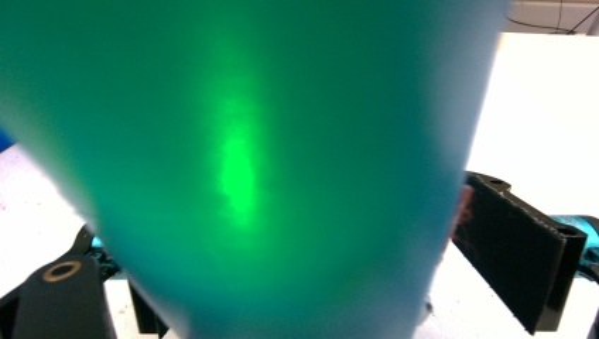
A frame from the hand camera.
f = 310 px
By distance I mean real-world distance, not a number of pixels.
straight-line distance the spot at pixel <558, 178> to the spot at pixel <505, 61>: 0.131 meters
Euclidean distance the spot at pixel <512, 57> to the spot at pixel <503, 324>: 0.227 meters
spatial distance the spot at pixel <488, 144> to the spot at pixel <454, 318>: 0.114 meters
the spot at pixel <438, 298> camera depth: 0.131 meters
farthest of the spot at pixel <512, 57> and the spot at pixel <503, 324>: The spot at pixel <512, 57>
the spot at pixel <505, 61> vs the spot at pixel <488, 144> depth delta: 0.062 meters
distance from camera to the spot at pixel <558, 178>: 0.164 meters
